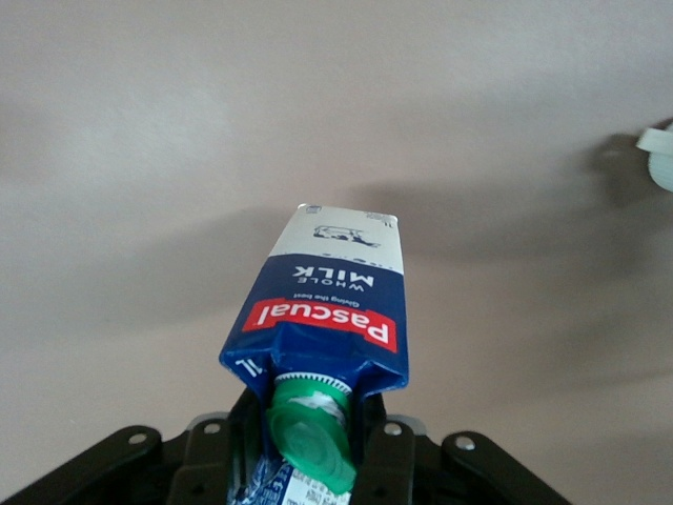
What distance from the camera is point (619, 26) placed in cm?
37.4

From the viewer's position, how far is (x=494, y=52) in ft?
1.24

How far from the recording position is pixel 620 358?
48.9 centimetres

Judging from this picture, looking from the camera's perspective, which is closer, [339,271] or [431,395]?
[339,271]

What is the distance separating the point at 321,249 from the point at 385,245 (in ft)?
0.13

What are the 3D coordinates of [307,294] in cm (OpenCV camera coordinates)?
(-1.3, 1.5, 16.5)

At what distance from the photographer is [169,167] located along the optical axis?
0.41 m

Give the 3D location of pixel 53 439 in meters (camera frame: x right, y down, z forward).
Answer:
(-0.365, 0.232, 0.515)

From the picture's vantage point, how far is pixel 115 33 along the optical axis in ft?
1.21

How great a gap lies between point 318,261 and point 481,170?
281 millimetres

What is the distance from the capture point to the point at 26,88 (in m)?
0.38

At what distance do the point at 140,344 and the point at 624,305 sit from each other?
0.56 metres

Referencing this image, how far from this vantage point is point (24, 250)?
433mm

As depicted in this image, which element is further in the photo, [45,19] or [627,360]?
[627,360]

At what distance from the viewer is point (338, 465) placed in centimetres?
12.8

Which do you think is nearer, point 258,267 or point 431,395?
point 258,267

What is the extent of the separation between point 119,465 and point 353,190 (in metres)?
0.35

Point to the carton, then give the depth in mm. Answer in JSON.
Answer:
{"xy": [326, 305], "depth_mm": 160}
